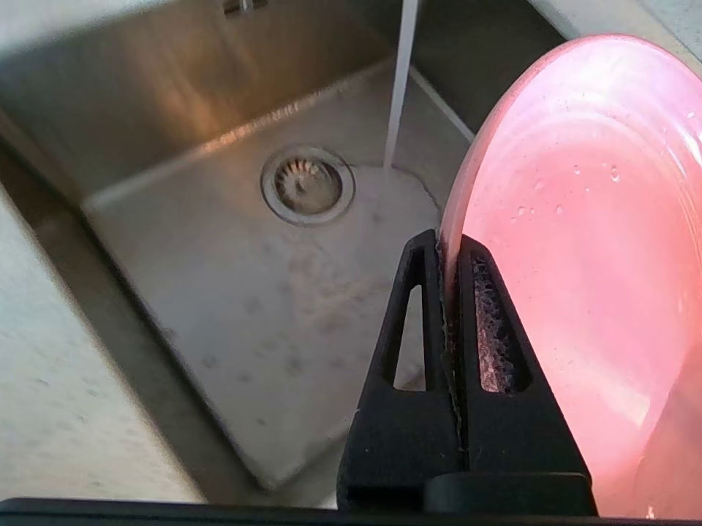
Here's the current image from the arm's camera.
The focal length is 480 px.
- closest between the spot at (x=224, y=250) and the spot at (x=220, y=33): The spot at (x=220, y=33)
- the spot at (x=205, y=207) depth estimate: 56.5 cm
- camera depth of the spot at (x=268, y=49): 52.4 cm
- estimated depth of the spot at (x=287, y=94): 60.3 cm
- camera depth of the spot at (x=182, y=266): 53.6 cm
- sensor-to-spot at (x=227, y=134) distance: 59.2 cm
